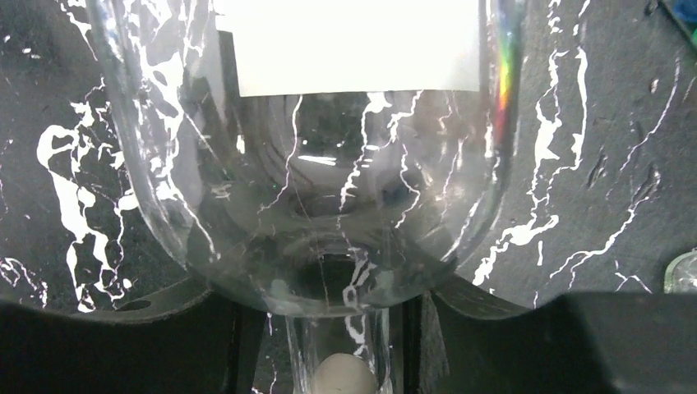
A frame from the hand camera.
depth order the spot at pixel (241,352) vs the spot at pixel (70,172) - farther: the spot at pixel (70,172)
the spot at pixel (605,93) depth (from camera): 5 inches
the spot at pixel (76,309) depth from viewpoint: 7 inches
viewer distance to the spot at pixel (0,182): 6 inches
